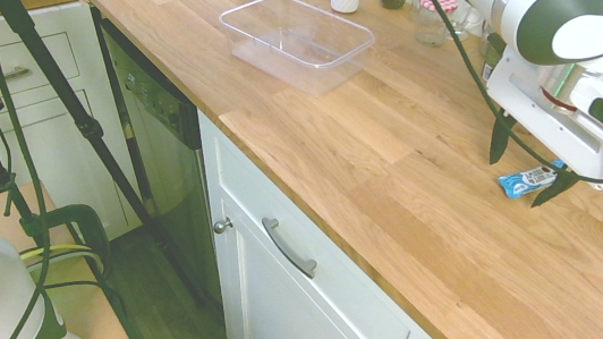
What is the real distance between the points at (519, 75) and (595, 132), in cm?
11.6
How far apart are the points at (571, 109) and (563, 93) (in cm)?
3.0
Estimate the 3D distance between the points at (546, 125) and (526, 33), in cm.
18.6
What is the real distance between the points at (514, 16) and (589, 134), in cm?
18.6
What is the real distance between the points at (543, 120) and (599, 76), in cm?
9.9
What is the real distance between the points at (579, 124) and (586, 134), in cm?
1.3
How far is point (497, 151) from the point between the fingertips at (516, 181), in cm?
5.0
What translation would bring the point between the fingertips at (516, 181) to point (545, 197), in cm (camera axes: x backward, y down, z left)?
5.3, 1.3, -1.7
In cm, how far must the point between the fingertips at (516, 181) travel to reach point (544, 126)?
11.6
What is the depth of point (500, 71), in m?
0.578
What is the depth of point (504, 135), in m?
0.605
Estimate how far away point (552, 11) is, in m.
0.370
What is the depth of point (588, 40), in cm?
38.7
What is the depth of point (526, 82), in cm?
54.8
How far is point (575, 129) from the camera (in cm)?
50.3
